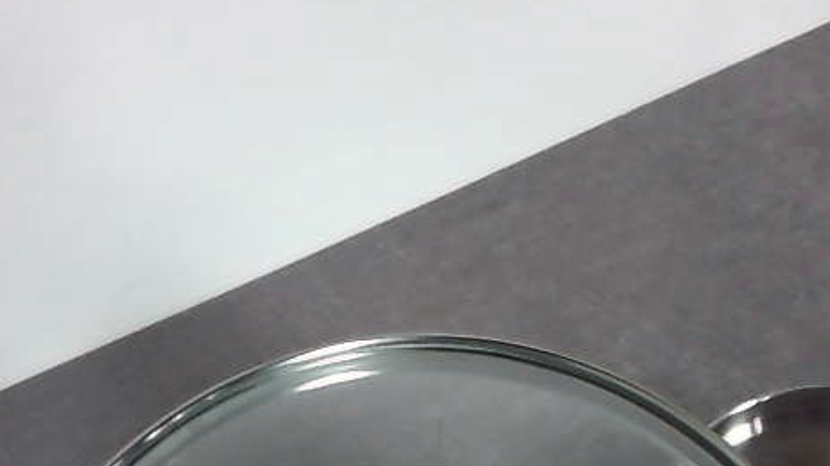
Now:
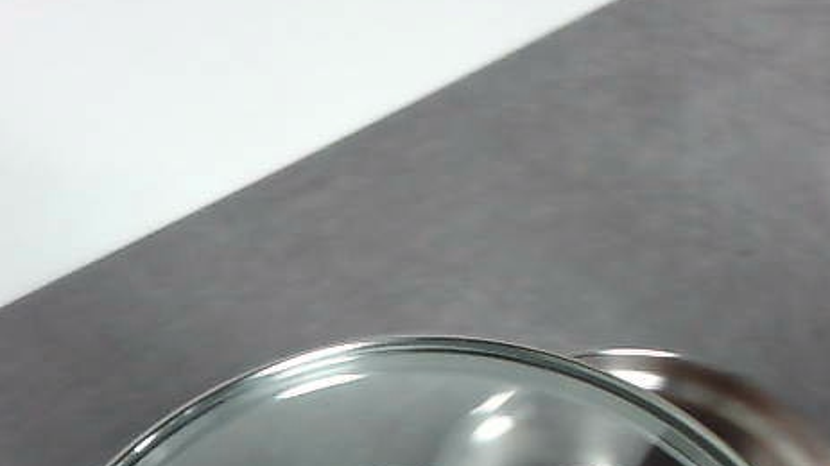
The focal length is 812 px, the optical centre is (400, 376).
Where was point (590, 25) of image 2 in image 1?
[762, 66]
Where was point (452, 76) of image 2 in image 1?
[622, 109]
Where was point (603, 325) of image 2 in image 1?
[785, 363]
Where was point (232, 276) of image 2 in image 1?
[407, 292]
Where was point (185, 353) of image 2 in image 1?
hidden
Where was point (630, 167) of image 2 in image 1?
[808, 208]
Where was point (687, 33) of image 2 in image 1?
out of view
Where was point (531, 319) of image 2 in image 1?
[709, 353]
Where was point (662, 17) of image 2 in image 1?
out of view
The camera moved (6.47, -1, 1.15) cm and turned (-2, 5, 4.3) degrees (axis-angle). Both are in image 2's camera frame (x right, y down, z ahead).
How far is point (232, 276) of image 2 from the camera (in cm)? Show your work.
Match in image 1: (407, 292)
Lens distortion: small
Without the rotation = (407, 292) rotated by (2, -5, -4.3) degrees = (328, 265)
Parallax in x = 328 - 232 = 96 px
Pixels from centre = 328 - 400 = -72 px
Depth = (focal length · move right - pixels from centre · move ahead) / parallax = (812 · 6.47 - (-72) · 1.15) / 96 = (5253.64 - (-82.8)) / 96 = 5336.44 / 96 = 55.6 cm
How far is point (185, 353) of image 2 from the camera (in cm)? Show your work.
Match in image 1: hidden, so can't triangulate
Depth ≈ 52.0 cm
